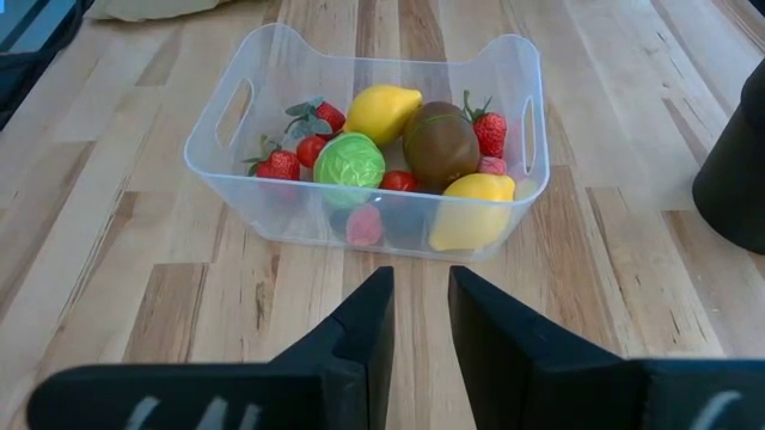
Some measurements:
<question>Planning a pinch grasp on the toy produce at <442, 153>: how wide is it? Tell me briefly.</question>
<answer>The width of the toy produce at <442, 153> is 4.9 cm.</answer>
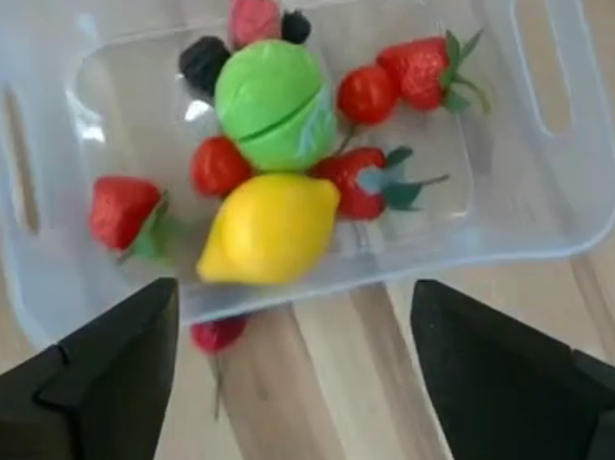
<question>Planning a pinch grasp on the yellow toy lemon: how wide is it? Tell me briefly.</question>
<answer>The width of the yellow toy lemon is 4.8 cm.</answer>
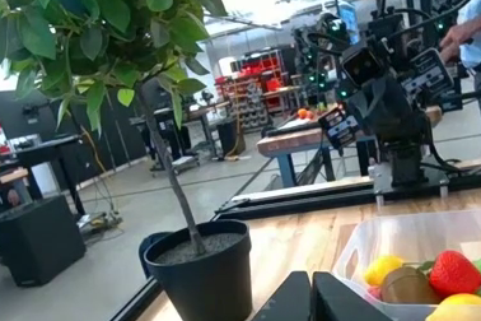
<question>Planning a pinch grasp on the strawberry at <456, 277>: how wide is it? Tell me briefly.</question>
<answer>The width of the strawberry at <456, 277> is 4.0 cm.</answer>
